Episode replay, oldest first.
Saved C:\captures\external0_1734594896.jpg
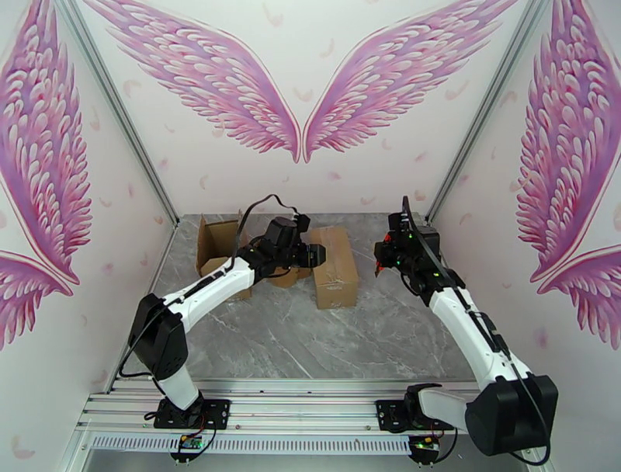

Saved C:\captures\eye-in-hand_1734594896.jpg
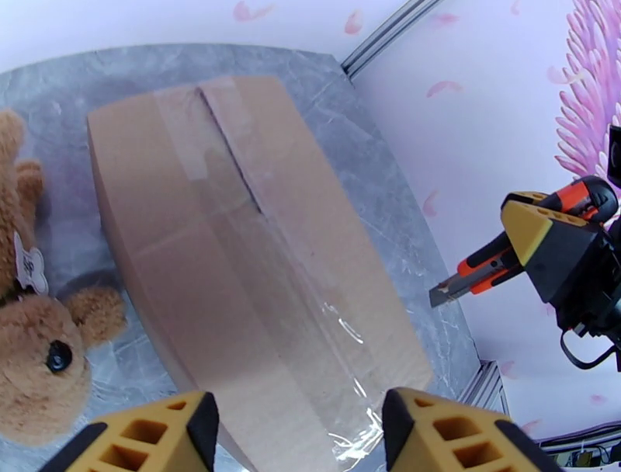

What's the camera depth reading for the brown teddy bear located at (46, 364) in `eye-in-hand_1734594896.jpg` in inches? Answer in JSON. {"estimate_in": 4.9}
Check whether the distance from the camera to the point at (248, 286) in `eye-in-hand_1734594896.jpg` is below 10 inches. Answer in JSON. {"estimate": true}
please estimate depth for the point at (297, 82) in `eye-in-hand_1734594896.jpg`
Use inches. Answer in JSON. {"estimate_in": 19.6}
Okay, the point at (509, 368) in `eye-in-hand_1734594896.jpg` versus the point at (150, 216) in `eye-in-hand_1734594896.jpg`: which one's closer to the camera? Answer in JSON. {"estimate": "point at (150, 216) in `eye-in-hand_1734594896.jpg`"}
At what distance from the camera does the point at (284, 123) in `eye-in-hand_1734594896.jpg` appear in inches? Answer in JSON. {"estimate_in": 7.5}
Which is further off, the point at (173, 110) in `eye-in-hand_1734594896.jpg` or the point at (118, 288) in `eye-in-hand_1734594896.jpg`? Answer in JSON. {"estimate": "point at (118, 288) in `eye-in-hand_1734594896.jpg`"}
